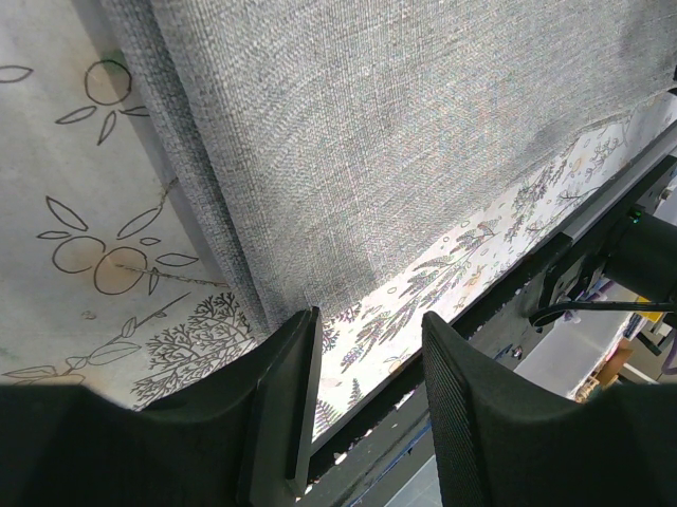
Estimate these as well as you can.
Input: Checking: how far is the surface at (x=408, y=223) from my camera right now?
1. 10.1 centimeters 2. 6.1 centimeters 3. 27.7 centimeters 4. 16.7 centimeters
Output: 4. 16.7 centimeters
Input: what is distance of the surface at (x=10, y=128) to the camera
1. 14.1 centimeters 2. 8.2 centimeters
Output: 2. 8.2 centimeters
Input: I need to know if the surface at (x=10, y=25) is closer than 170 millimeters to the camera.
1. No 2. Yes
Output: 2. Yes
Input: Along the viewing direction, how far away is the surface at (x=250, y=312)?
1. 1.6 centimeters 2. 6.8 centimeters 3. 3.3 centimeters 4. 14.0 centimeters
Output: 4. 14.0 centimeters
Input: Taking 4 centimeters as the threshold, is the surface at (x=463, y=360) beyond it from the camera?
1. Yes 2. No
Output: 1. Yes
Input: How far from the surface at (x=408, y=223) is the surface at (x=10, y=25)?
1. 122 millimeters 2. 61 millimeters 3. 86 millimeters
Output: 1. 122 millimeters
